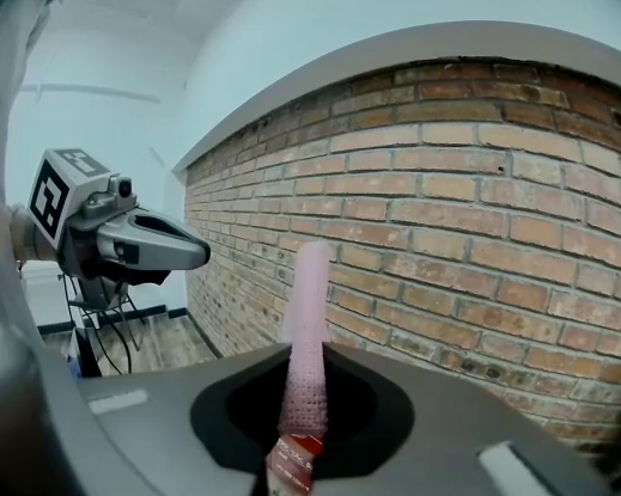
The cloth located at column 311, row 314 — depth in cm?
9.9
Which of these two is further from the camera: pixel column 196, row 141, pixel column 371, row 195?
pixel column 196, row 141
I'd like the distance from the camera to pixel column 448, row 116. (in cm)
28.2
